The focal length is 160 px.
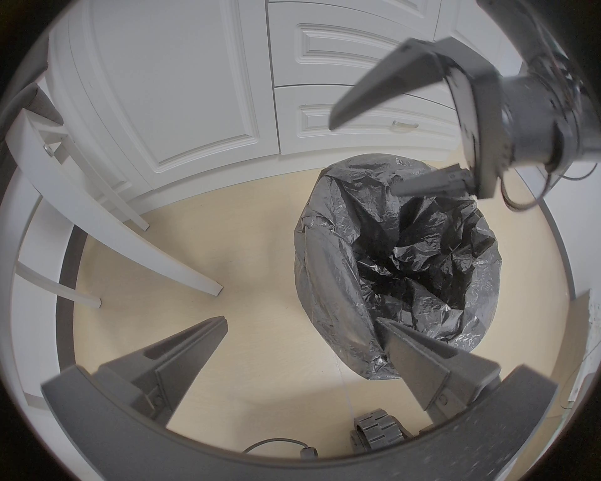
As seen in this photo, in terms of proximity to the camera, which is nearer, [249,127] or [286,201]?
[249,127]

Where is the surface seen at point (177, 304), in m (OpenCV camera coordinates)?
(-0.293, 0.153, 0.318)

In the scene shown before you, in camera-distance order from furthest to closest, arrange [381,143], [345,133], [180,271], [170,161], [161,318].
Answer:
1. [381,143]
2. [345,133]
3. [170,161]
4. [161,318]
5. [180,271]

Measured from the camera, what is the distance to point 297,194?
0.461 m

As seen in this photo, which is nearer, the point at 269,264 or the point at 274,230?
the point at 269,264

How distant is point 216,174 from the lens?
1.397 feet

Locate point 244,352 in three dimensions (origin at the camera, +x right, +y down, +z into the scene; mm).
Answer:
(-111, 226, 280)

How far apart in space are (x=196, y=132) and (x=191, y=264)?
32.5cm

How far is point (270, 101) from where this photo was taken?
28.6cm

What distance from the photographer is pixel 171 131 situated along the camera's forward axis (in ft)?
0.877

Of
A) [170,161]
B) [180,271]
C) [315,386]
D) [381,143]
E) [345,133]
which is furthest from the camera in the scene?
[381,143]

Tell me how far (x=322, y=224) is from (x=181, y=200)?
1.799 ft

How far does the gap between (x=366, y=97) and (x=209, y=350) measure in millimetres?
157

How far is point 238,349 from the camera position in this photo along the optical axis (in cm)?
28.2

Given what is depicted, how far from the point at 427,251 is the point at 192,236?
0.530 meters

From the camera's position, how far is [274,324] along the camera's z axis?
0.308 meters

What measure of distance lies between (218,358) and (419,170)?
1.548 feet

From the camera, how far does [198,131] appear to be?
296 mm

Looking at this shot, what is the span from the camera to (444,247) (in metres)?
0.177

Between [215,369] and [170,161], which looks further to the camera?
[170,161]

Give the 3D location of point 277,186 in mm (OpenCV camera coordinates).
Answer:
(-64, -166, 478)

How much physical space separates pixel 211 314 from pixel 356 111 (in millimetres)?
405

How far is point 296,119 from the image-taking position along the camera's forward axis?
34.0 centimetres
